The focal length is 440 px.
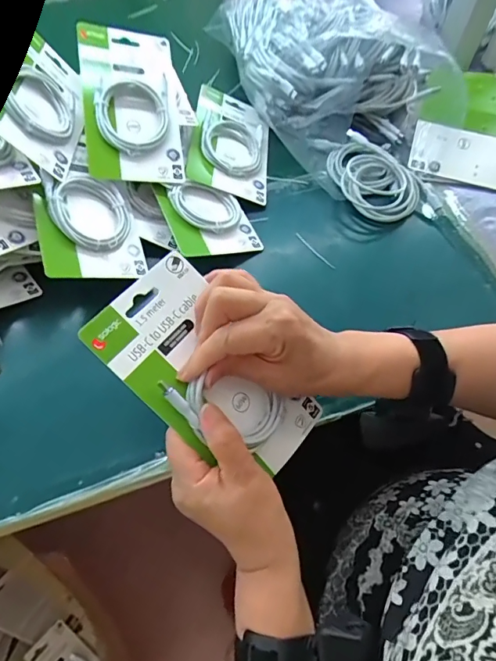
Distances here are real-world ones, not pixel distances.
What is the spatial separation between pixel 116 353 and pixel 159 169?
26.0cm

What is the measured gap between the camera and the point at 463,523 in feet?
0.999

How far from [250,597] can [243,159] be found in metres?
0.481

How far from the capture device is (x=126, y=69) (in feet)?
1.630

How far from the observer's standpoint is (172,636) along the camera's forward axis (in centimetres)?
94.4

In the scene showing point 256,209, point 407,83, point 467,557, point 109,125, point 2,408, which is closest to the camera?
point 467,557

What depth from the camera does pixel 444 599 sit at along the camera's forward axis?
229mm

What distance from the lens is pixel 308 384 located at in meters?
0.318

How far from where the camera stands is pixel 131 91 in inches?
18.73

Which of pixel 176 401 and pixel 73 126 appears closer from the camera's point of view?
pixel 176 401

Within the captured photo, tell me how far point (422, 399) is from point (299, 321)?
5.04 inches

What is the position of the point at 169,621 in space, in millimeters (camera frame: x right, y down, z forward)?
(-169, 625, 951)

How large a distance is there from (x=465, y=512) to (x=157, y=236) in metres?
0.387

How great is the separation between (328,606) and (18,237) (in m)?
0.455

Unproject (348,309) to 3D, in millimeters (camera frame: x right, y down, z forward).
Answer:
(126, -27, 555)

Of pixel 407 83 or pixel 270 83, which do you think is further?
pixel 407 83

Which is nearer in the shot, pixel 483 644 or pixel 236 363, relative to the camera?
pixel 483 644

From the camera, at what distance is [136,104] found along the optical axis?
1.588 ft

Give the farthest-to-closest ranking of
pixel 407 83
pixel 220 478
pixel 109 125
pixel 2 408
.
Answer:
pixel 407 83 > pixel 109 125 > pixel 2 408 > pixel 220 478

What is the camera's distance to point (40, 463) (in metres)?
0.414

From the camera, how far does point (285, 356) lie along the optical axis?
0.305 metres

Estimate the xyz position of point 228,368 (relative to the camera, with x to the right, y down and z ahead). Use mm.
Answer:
(-14, 27, 313)

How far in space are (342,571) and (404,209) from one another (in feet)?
1.307
